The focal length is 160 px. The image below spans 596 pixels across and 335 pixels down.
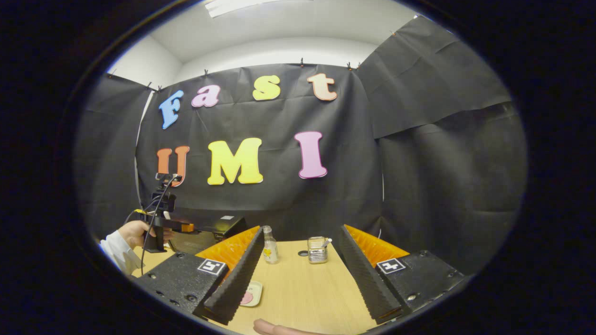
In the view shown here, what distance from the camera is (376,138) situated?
88.6 cm

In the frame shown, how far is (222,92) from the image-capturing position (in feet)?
2.887

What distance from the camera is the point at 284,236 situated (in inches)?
31.98

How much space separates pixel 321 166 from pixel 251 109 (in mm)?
603

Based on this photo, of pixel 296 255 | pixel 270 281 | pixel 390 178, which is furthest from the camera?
pixel 390 178

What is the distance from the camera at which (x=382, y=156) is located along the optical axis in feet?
2.754

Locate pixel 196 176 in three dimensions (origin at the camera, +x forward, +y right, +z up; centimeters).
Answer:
(80.2, -63.3, -6.0)

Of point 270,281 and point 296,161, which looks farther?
point 296,161

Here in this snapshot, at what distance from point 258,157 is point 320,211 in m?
0.502

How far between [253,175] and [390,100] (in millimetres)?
953

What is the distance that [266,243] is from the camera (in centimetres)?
50.5

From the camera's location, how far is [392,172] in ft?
2.458

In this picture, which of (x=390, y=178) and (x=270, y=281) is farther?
(x=390, y=178)

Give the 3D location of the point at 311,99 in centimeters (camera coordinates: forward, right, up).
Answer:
(90.9, 8.6, 50.4)

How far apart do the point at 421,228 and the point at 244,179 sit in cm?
99.9

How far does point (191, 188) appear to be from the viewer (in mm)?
786

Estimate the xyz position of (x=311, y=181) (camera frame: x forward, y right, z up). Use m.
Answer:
(0.858, 0.075, -0.093)

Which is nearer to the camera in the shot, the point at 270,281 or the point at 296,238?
the point at 270,281

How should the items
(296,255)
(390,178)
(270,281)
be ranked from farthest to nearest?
(390,178) → (296,255) → (270,281)

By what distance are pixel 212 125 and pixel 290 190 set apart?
2.255 ft

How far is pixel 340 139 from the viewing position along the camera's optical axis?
900 millimetres

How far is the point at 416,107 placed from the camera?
1.721ft

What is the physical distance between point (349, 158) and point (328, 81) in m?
0.667
